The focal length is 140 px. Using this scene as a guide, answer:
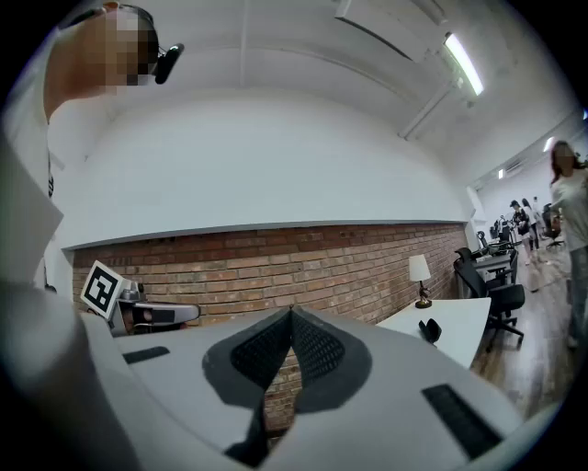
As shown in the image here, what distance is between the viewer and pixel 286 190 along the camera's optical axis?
744 mm

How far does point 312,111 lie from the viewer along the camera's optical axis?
1058mm

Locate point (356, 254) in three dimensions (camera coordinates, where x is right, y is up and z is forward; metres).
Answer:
(0.426, -0.115, 0.900)

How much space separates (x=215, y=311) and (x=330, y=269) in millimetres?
695

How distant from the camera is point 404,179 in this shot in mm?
1107

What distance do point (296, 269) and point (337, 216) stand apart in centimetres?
38.6

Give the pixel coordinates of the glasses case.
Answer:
[429,329]

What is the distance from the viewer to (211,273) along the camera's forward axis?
0.673m

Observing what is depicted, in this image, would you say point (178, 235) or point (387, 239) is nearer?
point (178, 235)

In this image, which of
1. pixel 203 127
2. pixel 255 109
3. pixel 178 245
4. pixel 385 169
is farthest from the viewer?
pixel 385 169

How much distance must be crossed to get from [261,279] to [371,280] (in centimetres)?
73.9

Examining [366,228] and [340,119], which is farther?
[340,119]

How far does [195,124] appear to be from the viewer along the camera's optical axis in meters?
0.735

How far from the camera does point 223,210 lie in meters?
0.640

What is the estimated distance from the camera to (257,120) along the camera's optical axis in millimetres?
863

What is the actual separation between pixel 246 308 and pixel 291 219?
0.527 metres

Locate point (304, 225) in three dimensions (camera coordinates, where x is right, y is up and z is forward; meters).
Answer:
(0.062, 0.067, 0.789)

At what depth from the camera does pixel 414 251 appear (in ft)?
3.484
